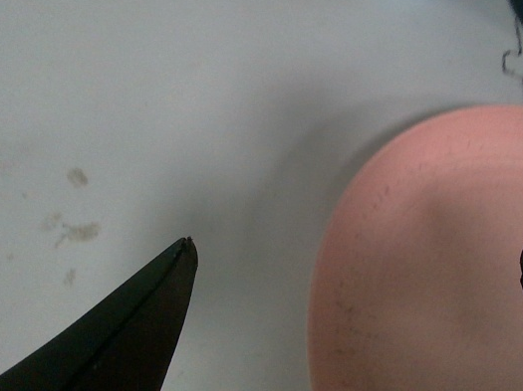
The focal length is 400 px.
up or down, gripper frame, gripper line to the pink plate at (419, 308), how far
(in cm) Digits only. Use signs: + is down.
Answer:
9.4
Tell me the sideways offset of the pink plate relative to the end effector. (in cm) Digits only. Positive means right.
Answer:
4.4
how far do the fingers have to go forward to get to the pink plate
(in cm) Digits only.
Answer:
5.6
